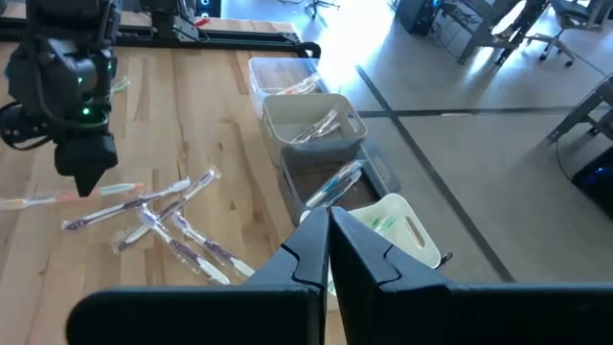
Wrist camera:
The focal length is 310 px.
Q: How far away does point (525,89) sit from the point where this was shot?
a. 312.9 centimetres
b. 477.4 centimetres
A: a
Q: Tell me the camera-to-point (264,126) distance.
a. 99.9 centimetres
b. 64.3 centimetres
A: b
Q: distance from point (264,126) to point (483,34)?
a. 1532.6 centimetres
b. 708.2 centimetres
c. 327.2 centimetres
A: c
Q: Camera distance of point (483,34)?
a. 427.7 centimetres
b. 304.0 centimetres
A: b
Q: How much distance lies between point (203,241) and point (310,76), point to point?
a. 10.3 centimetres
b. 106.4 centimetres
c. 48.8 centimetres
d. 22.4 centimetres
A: c
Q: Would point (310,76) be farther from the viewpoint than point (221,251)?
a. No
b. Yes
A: b
